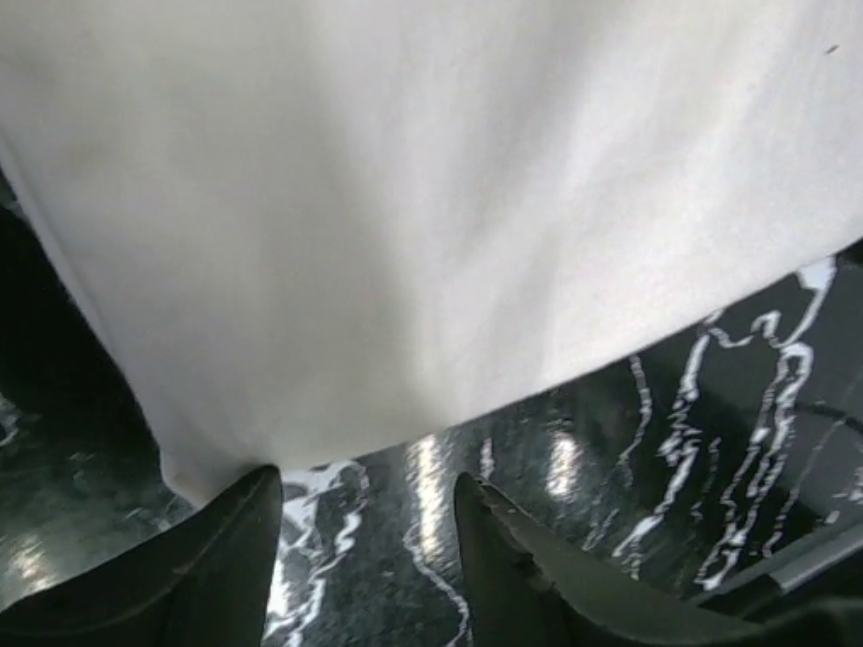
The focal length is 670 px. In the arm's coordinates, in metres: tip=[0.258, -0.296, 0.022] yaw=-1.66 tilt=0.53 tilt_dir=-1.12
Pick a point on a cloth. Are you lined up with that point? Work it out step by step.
Cloth: pixel (344, 220)
Where the gripper would land: (341, 460)
Gap right in the picture ≈ -0.005 m
Gap up in the picture ≈ 0.062 m
Picture right, in the arm's axes = (cos(yaw), sin(yaw)) = (cos(-1.66), sin(-1.66)) = (-0.089, -0.996)
Picture up, in the arm's axes = (-sin(yaw), cos(yaw)) = (0.996, -0.089)
Move = gap right × picture right + gap up × picture up = -0.005 × (-0.089, -0.996) + 0.062 × (0.996, -0.089) = (0.062, -0.001) m
Target = tip + move = (0.258, -0.296) + (0.062, -0.001) = (0.320, -0.297) m
Distance to move = √(0.062² + (-0.001)²) = 0.062 m
Lined up (within 0.02 m)? 0.062 ≥ 0.02, so no
